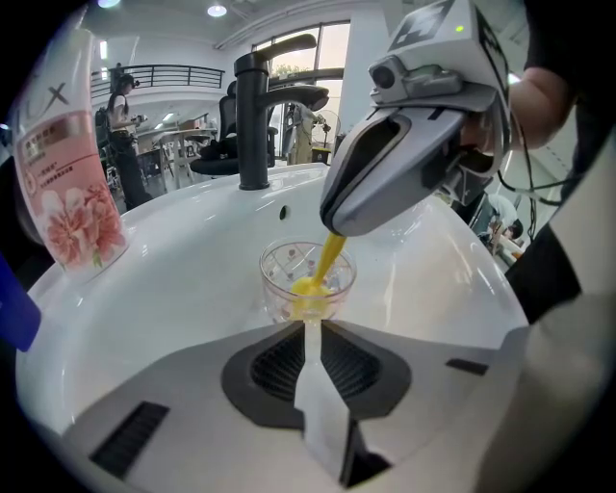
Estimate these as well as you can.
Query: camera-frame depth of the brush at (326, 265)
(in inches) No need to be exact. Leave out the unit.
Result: 4
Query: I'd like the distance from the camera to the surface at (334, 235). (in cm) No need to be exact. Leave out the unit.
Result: 10
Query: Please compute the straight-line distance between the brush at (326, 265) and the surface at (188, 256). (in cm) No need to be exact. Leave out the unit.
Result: 11
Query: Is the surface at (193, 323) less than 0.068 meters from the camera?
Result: Nope
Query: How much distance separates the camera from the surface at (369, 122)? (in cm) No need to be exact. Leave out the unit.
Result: 9
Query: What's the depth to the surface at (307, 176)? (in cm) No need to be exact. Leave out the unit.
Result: 29
